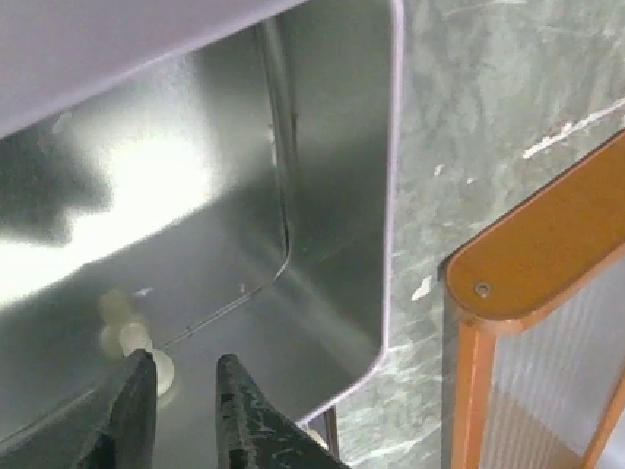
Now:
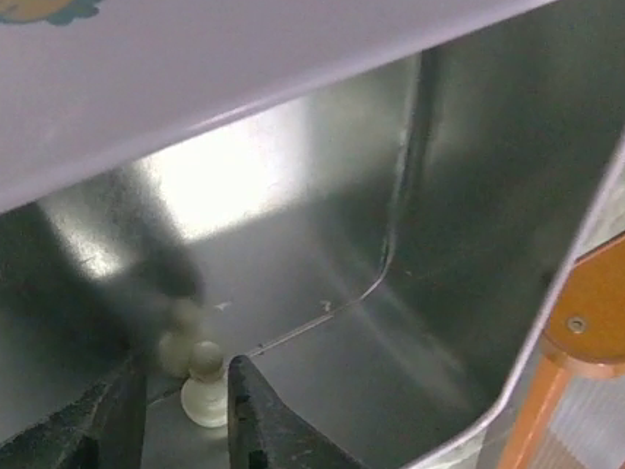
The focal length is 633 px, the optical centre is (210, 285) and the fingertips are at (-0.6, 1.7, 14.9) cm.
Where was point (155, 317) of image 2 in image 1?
[95, 308]
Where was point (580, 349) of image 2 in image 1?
[488, 310]
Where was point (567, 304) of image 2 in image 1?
[471, 272]
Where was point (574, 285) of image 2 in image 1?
[476, 255]
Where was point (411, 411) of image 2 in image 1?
[322, 371]
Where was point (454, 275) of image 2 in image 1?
[347, 252]
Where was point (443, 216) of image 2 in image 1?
[322, 200]
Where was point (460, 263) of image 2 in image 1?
[352, 241]
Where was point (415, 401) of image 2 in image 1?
[321, 360]
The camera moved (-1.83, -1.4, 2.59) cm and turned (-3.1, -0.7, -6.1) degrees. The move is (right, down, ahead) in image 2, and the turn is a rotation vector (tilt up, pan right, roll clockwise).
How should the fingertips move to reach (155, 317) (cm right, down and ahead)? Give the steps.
In image 1: (95, 308)
Lens distortion: small
Without the rotation = (95, 308) rotated by (3.1, 0.7, 6.1) degrees = (103, 262)
Shift in y = 262 − 317 = -55 px
Pixels from centre = 262 − 285 = -23 px
Depth = (focal length × move down − pixels from centre × move ahead) / shift = (633 × (-1.4) − (-23) × 2.59) / (-55) = (-886.2 − (-59.57)) / (-55) = -826.63 / (-55) = 15.0 cm
Right of the camera = (x − centre x) × depth / focal length = (155 − 210) × 15.0 / 633 = -1.3 cm
Down from the camera = (y − centre y) × depth / focal length = (317 − 285) × 15.0 / 633 = 0.8 cm
From the fingertips = (right, down, depth) − fingertips = (-1.3, 0.8, 15.0) − (-0.6, 1.7, 14.9) = (-0.7, -0.9, 0.1) cm
Between the fingers? maybe
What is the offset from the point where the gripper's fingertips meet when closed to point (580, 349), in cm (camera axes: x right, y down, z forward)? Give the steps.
In image 1: (488, 310)
Lens distortion: small
Without the rotation = (488, 310) rotated by (3.1, 0.7, 6.1) degrees = (494, 306)
Shift in x = 494 − 580 = -86 px
Pixels from centre = 494 − 210 = 284 px
Depth = (focal length × move right − pixels from centre × move ahead) / shift = (633 × (-1.83) − 284 × 2.59) / (-86) = (-1158.39 − 735.56) / (-86) = -1893.95 / (-86) = 22.0 cm
Right of the camera ≈ 13.0 cm
Down from the camera ≈ 2.3 cm
From the fingertips = (right, down, depth) − fingertips = (13.0, 2.3, 22.0) − (-0.6, 1.7, 14.9) = (13.6, 0.6, 7.1) cm
Between the fingers? no
